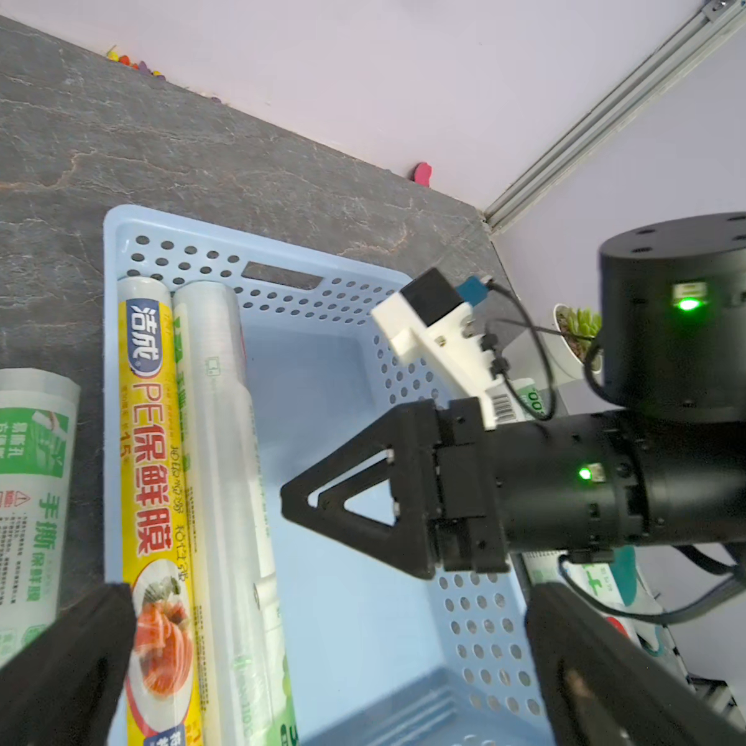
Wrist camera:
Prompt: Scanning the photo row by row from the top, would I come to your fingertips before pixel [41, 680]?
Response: yes

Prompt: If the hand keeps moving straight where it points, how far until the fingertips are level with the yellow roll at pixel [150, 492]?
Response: 4.4in

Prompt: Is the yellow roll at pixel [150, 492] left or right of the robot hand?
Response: left

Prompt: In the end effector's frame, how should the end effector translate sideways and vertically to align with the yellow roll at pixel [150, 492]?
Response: left 3.6in; down 2.8in

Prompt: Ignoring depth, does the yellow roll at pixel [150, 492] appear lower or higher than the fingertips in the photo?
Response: higher

